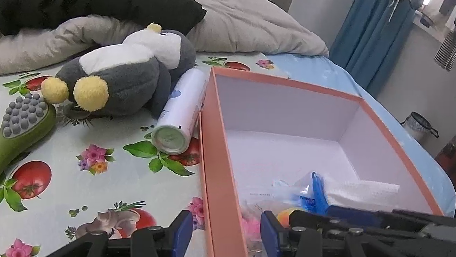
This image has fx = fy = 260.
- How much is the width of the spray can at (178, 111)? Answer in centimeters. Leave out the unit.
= 5.2
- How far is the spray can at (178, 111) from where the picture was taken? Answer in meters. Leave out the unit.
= 0.388
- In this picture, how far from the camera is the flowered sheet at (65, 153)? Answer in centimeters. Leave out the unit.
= 33.9
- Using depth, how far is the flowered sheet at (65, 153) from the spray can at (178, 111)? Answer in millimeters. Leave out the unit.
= 190
